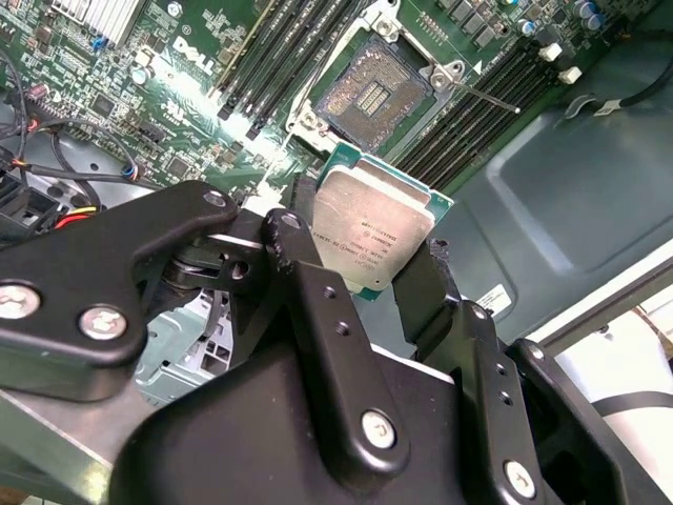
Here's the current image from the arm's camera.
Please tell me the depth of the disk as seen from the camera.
Not in the image
